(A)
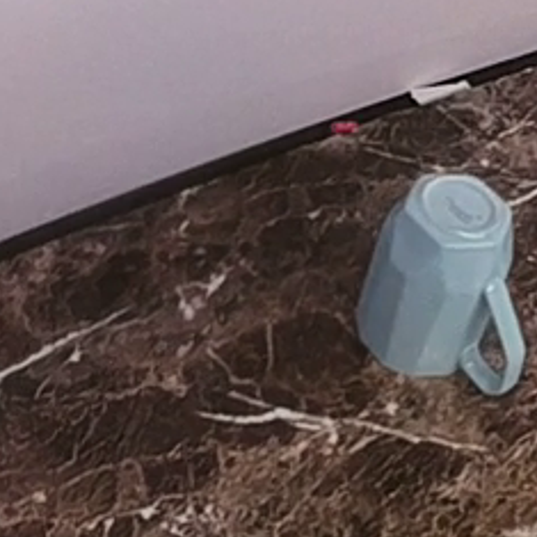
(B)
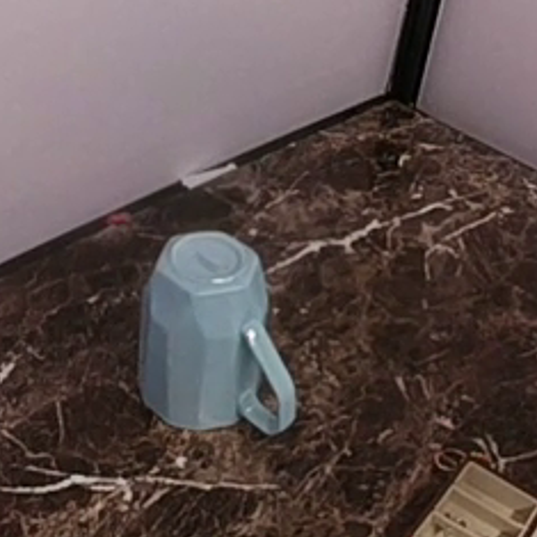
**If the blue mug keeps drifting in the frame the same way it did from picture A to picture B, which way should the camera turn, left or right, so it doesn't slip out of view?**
left

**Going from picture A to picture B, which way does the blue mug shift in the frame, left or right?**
left

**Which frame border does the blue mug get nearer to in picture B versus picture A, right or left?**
left

